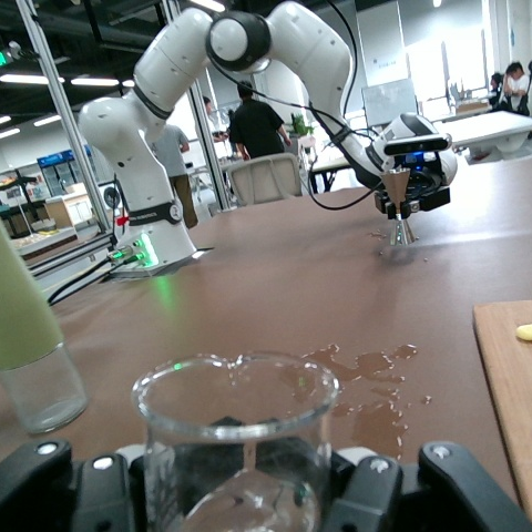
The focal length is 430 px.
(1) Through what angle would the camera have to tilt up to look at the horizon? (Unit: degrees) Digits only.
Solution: 16
